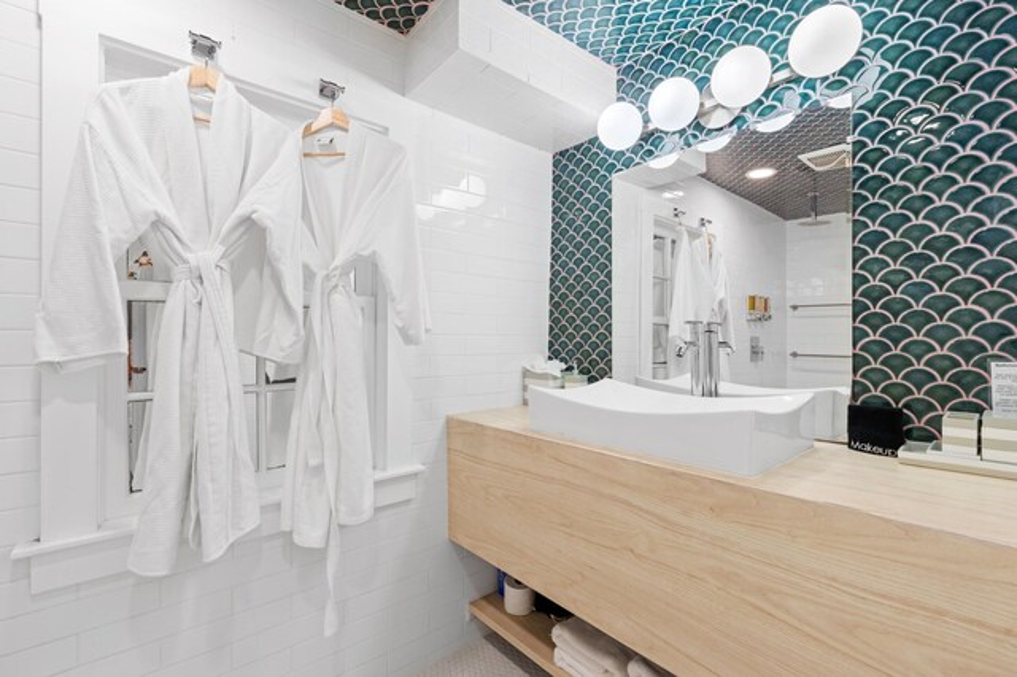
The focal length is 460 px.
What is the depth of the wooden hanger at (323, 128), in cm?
151.9
